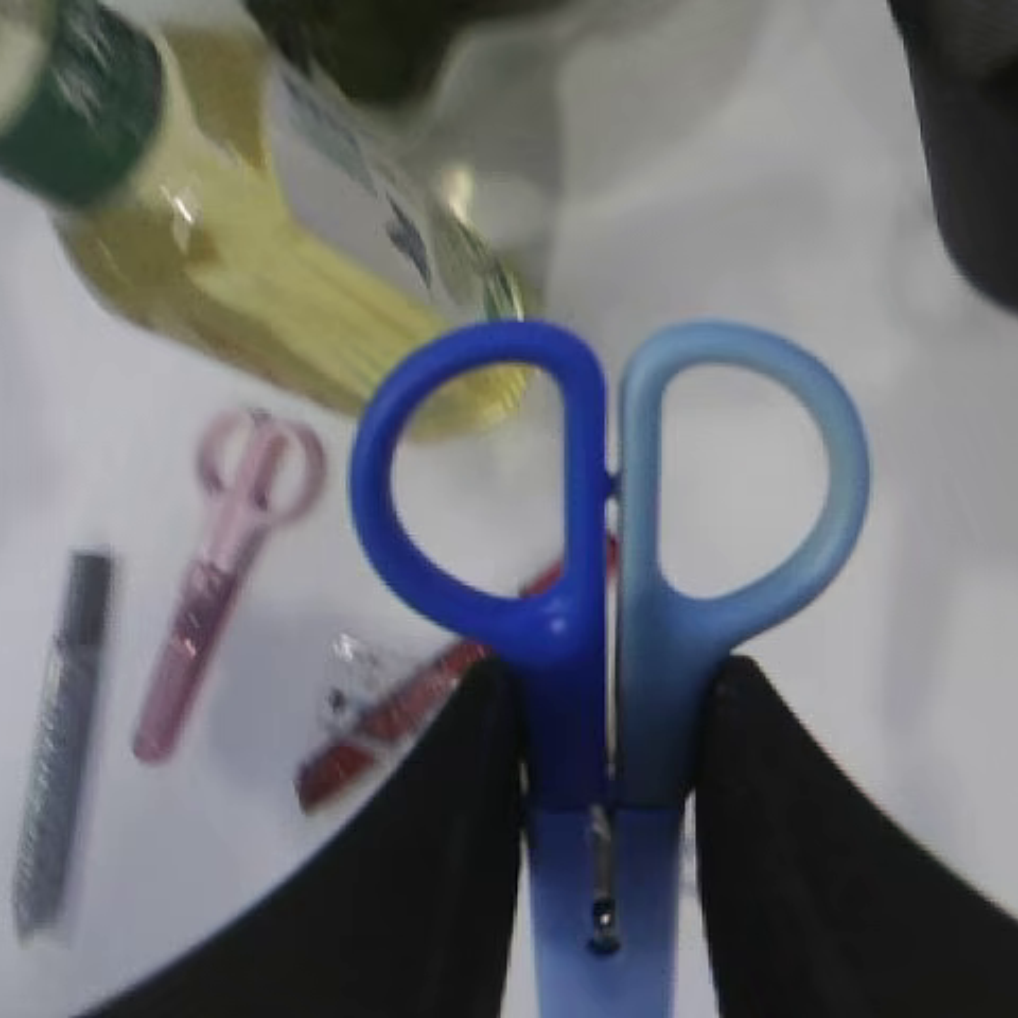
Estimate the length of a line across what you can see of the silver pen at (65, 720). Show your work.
Real size ≈ 13.6 cm
Opposite edges: (33, 931), (91, 552)
Apparent size = √((91 - 33)² + (931 - 552)²) = 383 px
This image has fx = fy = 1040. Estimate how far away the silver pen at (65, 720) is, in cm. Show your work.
Depth = focal length × real size / apparent size = 1040 × 13.6 / 383 = 36.9 cm
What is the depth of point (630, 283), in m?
0.336
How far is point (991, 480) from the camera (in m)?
0.282
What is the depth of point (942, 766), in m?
0.272
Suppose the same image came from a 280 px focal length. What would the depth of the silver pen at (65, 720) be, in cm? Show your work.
Depth = focal length × real size / apparent size = 280 × 13.6 / 383 = 9.9 cm
